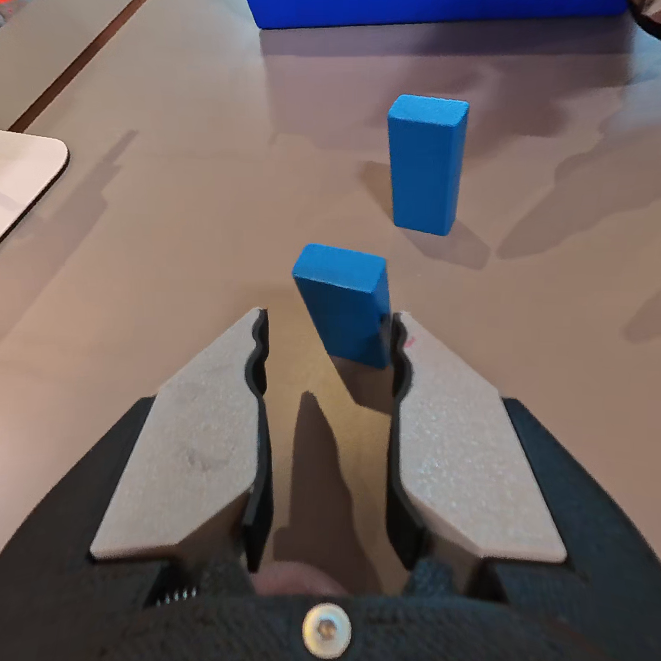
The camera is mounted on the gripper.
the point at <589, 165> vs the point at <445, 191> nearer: point at <445, 191>
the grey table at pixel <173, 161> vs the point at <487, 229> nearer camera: point at <487, 229>
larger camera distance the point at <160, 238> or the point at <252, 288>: point at <160, 238>
